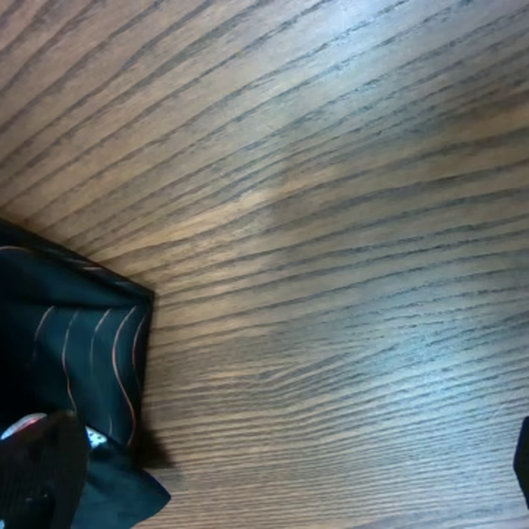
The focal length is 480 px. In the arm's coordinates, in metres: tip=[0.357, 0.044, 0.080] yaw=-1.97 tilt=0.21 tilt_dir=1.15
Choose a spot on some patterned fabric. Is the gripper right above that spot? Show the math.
Patterned fabric: pixel (27, 313)
Spot straight below the gripper: (353, 261)
Offset right in the picture ≈ -0.129 m
Offset up in the picture ≈ -0.027 m
Picture right, in the arm's axes = (cos(yaw), sin(yaw)) = (cos(-1.97), sin(-1.97)) = (-0.389, -0.921)
Picture up, in the arm's axes = (-sin(yaw), cos(yaw)) = (0.921, -0.389)
Move = offset right · picture right + offset up · picture up = -0.129 · (-0.389, -0.921) + (-0.027) · (0.921, -0.389) = (0.025, 0.129) m
New position = tip + move = (0.357, 0.044) + (0.025, 0.129) = (0.382, 0.173) m
Length of the move = √(0.025² + 0.129²) = 0.131 m
Lined up (within 0.02 m)? 0.131 ≥ 0.02, so no
